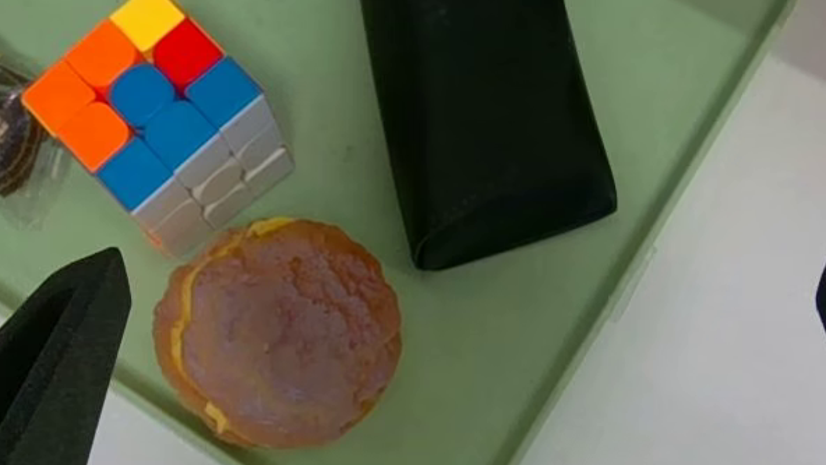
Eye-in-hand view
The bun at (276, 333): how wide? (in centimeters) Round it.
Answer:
Around 7 cm across.
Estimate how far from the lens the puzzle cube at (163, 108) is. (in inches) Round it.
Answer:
The puzzle cube at (163, 108) sits about 11 in away.
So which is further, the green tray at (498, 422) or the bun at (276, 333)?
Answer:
Looks like the green tray.
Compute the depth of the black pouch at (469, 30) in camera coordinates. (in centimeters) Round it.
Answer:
It's 29 cm away.
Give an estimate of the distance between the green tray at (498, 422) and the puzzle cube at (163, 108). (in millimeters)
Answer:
About 148 mm, straight-line.
